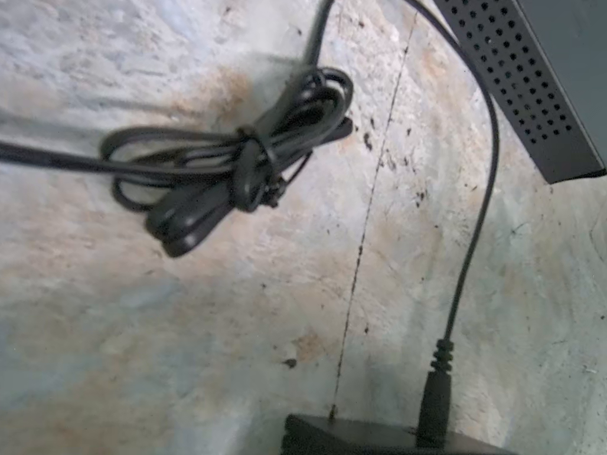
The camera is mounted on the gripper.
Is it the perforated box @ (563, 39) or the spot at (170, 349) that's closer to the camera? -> The spot at (170, 349)
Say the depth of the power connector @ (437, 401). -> 103 mm
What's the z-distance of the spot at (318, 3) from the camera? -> 126 mm
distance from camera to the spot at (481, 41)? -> 150 mm
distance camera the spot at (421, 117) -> 140 mm
